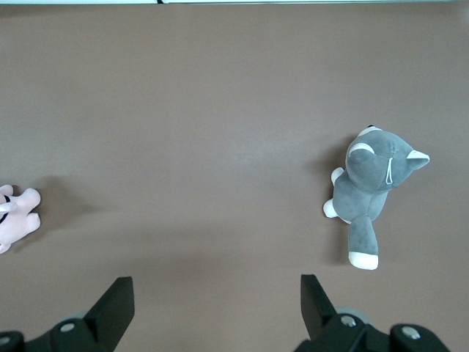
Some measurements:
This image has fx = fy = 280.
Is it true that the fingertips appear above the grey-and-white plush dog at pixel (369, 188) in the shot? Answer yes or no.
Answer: No.
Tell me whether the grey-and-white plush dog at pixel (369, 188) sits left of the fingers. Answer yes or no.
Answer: no
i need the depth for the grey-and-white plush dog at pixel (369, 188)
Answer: Roughly 0.519 m from the viewpoint.
